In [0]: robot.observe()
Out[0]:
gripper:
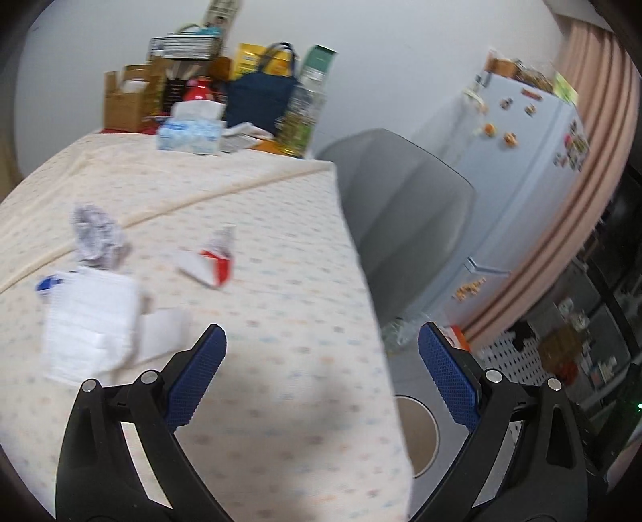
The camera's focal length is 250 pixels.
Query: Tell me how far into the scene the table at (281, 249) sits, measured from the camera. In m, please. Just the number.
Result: 0.316
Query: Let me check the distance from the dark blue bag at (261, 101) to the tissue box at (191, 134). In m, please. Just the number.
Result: 0.267
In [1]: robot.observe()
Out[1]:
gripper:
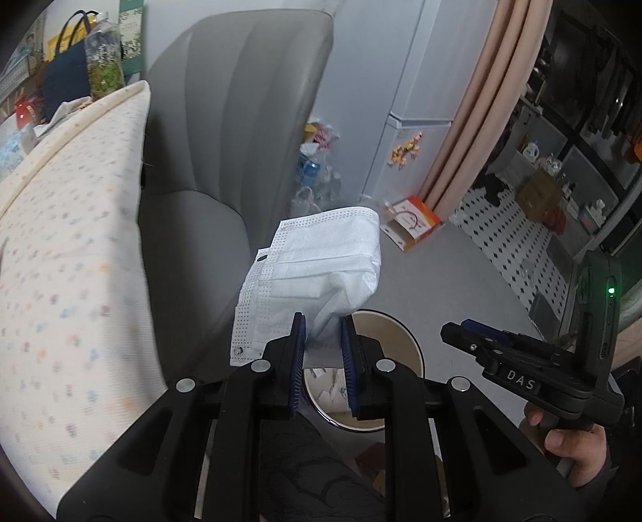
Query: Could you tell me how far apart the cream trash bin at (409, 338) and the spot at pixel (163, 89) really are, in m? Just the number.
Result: 0.768
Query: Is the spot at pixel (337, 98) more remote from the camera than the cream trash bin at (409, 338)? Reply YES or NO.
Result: YES
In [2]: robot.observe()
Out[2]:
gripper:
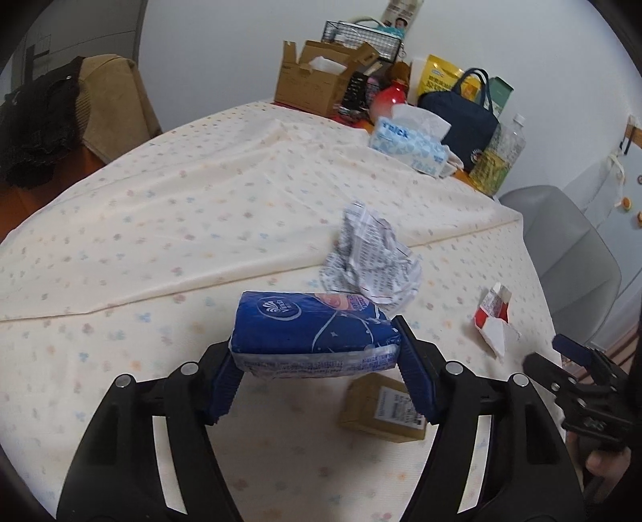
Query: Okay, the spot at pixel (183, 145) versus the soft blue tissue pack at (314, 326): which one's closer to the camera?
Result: soft blue tissue pack at (314, 326)
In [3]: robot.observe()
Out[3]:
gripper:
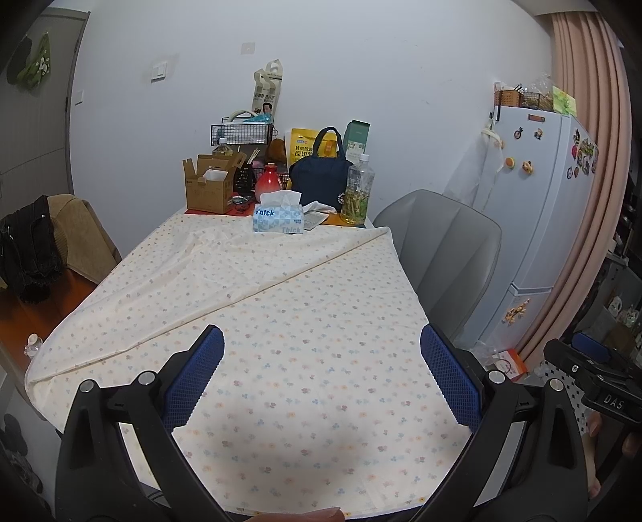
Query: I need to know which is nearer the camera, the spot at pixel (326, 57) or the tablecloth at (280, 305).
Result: tablecloth at (280, 305)
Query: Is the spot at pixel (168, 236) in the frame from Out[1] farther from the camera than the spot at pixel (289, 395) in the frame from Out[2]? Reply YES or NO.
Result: YES
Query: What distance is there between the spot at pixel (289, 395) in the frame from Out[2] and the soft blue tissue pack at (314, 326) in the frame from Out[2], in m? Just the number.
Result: 0.063
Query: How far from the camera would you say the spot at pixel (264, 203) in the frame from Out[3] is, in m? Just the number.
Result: 0.641
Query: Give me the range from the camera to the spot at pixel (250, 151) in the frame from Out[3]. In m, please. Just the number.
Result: 0.940
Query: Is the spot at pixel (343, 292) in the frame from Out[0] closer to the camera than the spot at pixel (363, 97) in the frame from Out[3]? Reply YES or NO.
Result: YES
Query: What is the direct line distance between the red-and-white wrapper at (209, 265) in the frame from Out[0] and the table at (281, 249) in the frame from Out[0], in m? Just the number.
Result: 0.113
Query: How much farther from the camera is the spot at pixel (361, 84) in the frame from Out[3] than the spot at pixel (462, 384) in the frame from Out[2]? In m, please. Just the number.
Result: 0.861
